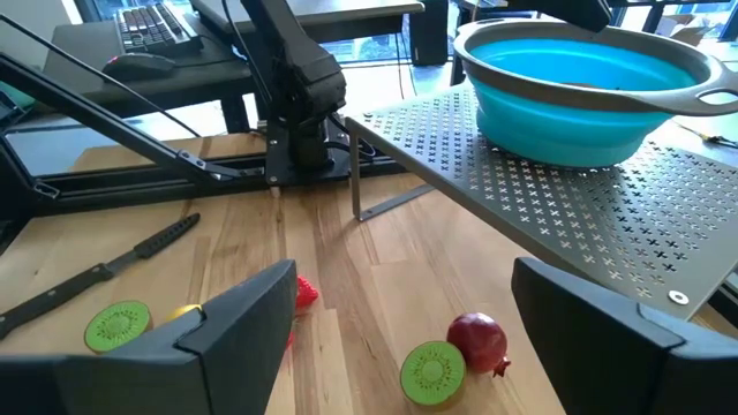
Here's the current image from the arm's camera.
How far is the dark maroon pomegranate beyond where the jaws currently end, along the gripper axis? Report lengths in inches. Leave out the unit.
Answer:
5.6
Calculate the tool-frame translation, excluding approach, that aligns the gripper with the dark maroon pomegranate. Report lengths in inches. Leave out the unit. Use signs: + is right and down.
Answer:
[+2.7, +5.7]
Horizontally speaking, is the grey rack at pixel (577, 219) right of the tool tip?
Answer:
yes
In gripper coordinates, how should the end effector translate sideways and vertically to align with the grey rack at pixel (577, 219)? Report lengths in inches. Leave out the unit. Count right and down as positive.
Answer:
[+5.1, +1.7]
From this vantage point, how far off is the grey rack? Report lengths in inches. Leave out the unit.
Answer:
10.2
